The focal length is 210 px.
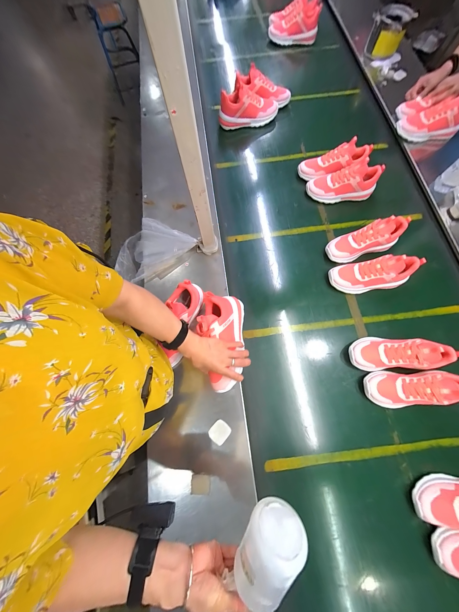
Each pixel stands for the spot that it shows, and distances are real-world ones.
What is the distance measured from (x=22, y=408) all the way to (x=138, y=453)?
1.138m

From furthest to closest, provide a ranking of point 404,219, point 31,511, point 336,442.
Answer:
1. point 404,219
2. point 336,442
3. point 31,511

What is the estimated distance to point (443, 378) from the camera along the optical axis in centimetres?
50.3

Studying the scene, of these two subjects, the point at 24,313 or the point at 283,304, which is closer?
the point at 24,313

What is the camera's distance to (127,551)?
32.3 cm

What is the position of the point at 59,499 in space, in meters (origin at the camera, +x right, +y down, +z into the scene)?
(-0.169, 0.193, 0.206)

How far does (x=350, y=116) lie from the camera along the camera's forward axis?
3.253 ft

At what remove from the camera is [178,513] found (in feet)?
1.701

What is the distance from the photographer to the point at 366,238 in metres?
0.642

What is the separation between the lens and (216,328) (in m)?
0.511

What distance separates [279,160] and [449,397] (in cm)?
94.6

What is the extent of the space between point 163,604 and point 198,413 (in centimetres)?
29.9

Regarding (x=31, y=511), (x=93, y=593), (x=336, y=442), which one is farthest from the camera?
(x=336, y=442)

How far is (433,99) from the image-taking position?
30.99 inches

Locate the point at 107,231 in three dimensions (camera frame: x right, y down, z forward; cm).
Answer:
(-92.7, -56.5, 157.2)

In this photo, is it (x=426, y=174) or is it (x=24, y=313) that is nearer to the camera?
(x=24, y=313)

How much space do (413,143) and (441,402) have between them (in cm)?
98.2

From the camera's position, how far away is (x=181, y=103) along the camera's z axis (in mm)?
305

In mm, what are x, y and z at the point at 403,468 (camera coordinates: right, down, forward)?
(461, 432, 549)

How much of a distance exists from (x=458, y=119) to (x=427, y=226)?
0.400 meters

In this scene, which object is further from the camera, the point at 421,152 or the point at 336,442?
the point at 421,152

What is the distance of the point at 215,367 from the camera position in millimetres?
491

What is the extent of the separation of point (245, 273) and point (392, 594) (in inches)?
35.94
